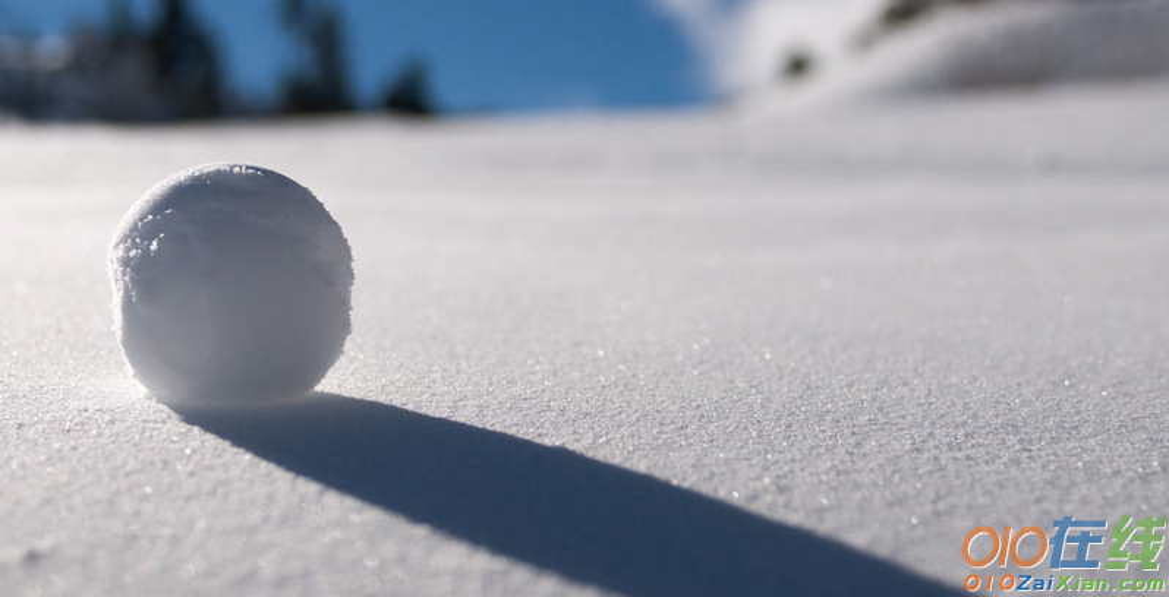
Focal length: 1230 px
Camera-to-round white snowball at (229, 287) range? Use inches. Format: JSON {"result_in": 17.1}
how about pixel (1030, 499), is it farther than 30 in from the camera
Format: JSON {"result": false}
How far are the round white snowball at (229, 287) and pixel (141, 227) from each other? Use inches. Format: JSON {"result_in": 1.7}
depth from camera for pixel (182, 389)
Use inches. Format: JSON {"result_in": 17.6}
